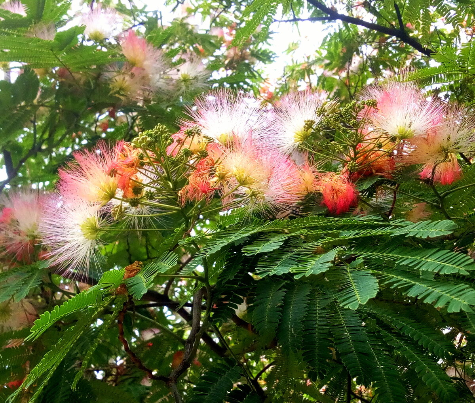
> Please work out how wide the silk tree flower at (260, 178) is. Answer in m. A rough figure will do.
About 0.04 m.
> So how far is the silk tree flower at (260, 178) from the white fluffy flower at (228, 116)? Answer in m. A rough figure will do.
About 0.06 m.
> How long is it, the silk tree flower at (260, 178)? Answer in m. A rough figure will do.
About 0.06 m.
